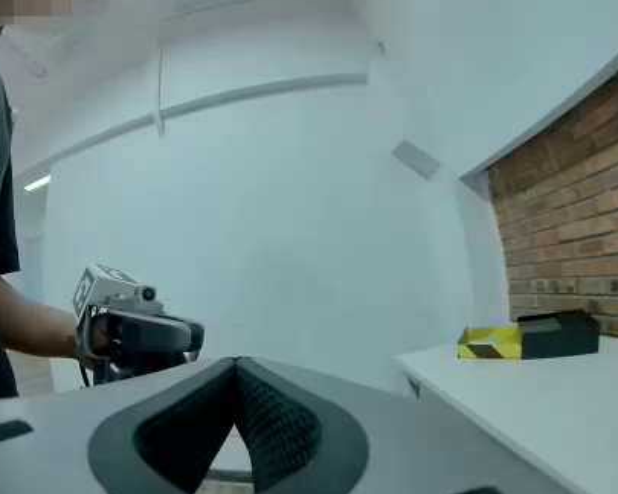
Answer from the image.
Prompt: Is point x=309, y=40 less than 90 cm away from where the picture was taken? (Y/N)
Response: N

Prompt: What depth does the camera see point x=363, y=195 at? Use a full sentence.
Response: The camera sees point x=363, y=195 at a depth of 115.2 cm.

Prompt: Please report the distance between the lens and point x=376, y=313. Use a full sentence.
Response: The z-distance from the camera to point x=376, y=313 is 107.1 cm.

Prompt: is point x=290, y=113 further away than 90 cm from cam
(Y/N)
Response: Y

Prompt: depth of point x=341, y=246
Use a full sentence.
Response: Point x=341, y=246 lies at roughly 110.3 cm from the camera.

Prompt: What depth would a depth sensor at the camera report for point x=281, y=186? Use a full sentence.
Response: From the look of it, point x=281, y=186 is 112.0 cm from the camera.

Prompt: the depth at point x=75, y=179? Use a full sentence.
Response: Point x=75, y=179 is at a depth of 102.8 cm.

